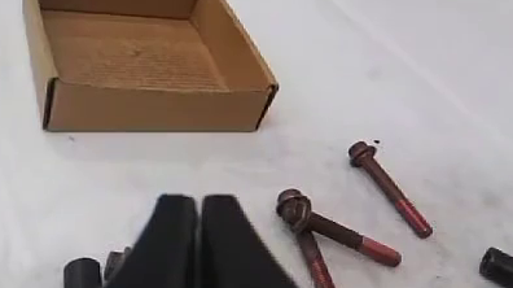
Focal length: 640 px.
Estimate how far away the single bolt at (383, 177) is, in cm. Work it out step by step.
True span ≈ 7.2 cm
Endpoints: (352, 145), (432, 230)
Span in pixels = sqrt((432 - 352)^2 + (230 - 145)^2) = 117 px
Distance from the camera = focal length * true span / span in pixels = 640 * 7.2 / 117 = 39.4 cm
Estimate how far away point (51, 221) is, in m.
0.338
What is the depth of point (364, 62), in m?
0.577
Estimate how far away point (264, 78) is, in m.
0.438
